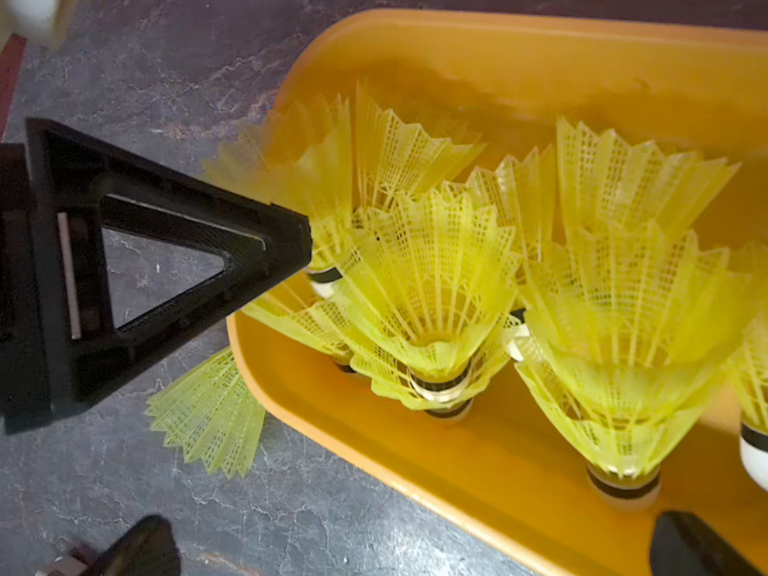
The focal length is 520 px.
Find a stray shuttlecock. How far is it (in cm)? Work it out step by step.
Location: (207, 413)
Edge pixels: (182, 375), (245, 473)
Size in the image = sqrt((245 - 182)^2 + (473 - 375)^2) = 117 px
Physical size ≈ 5.8 cm
Distance = focal length * physical size / size in the image = 520 * 5.8 / 117 = 25.8 cm
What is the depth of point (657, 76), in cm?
18.3
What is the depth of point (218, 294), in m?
0.153
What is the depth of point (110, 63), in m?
0.413
